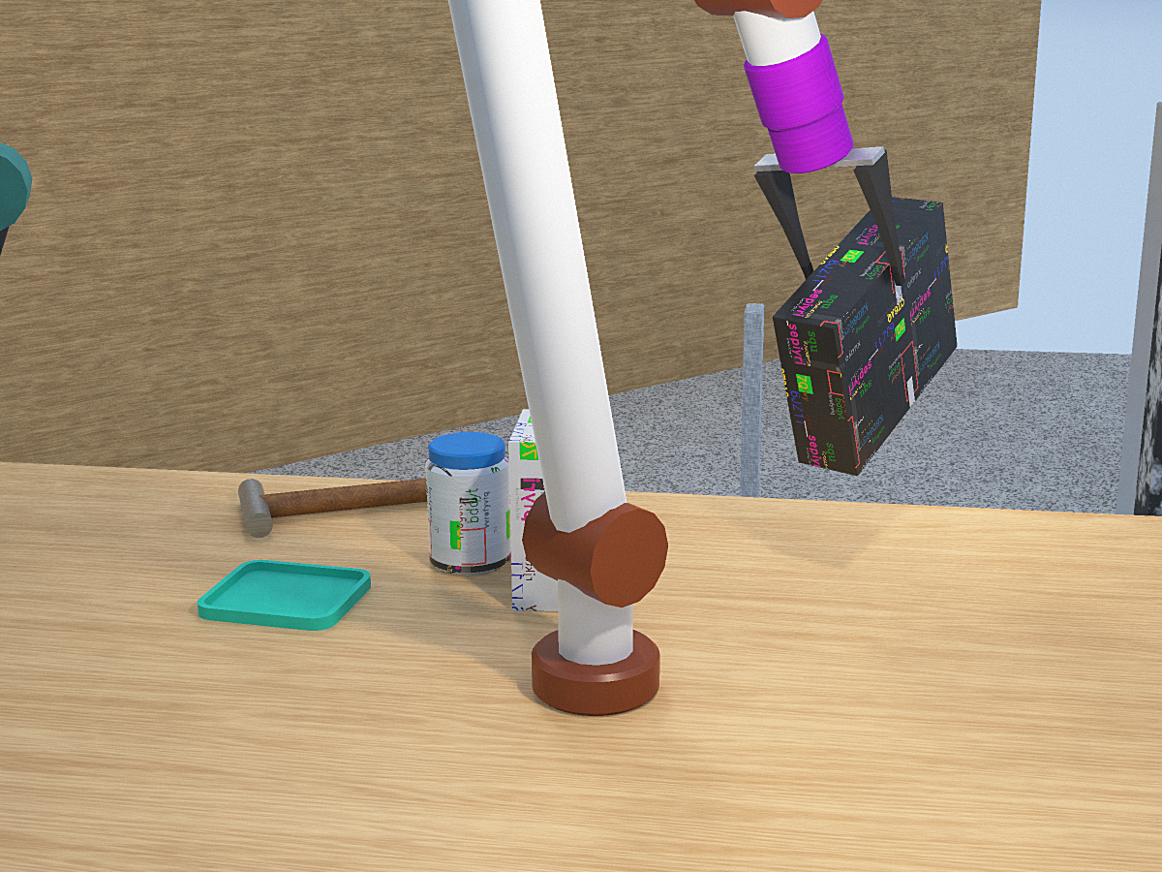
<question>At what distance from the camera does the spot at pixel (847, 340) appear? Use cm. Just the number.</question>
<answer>127</answer>
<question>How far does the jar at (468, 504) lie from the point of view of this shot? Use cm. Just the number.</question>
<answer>145</answer>
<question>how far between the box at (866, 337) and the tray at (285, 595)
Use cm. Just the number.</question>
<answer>57</answer>
